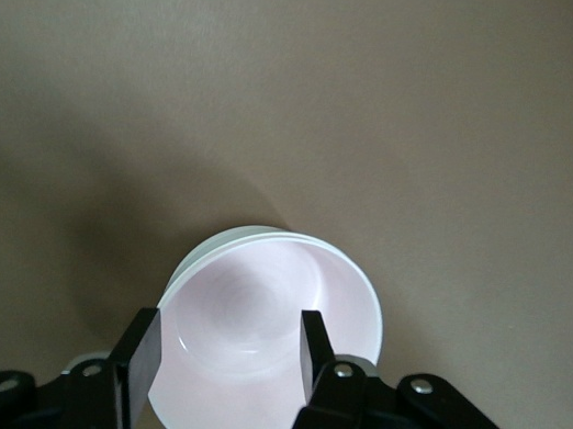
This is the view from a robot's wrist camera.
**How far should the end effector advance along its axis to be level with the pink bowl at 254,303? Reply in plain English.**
The axial distance from the jaws to the pink bowl at 254,303 is 3.0 inches.

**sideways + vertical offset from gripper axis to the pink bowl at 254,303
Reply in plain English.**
In the gripper's frame, pointing the fingers straight at the pink bowl at 254,303 calls for a shift of 0.3 inches right and 0.8 inches down.

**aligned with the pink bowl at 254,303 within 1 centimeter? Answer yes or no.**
No.

